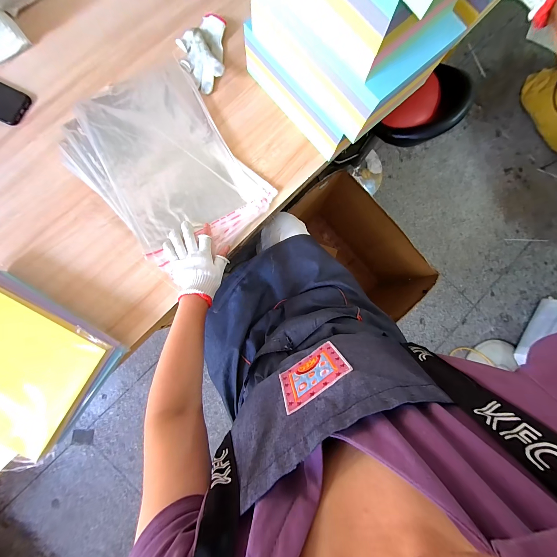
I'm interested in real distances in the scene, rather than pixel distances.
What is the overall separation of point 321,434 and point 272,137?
587 millimetres

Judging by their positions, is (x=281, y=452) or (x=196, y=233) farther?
(x=196, y=233)

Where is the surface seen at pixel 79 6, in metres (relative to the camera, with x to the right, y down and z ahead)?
(-0.455, -0.623, 0.548)

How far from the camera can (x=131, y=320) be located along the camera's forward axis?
0.50 meters

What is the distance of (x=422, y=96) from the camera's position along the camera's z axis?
85.5 cm

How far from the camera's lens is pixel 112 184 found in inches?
19.78

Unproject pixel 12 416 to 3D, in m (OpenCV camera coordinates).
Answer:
(-0.441, 0.228, 0.396)

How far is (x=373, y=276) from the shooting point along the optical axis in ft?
4.42

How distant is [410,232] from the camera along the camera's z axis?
4.692ft

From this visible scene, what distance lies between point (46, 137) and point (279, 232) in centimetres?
52.9

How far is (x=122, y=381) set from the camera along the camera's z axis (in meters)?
1.25

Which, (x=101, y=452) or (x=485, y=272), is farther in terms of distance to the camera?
(x=485, y=272)

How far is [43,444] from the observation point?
0.41 meters

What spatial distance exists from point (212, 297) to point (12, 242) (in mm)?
439

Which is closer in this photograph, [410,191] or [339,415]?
[339,415]

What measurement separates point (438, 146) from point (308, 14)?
1469 millimetres

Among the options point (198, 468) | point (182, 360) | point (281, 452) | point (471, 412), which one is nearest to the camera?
point (471, 412)

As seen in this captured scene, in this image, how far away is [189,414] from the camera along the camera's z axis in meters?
0.34

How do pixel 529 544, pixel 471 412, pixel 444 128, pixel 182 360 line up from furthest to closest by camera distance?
pixel 444 128 > pixel 182 360 > pixel 471 412 > pixel 529 544

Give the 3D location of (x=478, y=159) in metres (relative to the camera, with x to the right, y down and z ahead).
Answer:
(1.244, -0.741, 1.485)

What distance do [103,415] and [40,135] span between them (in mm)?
1281

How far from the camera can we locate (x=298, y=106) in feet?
1.69

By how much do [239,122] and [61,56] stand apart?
41.9cm
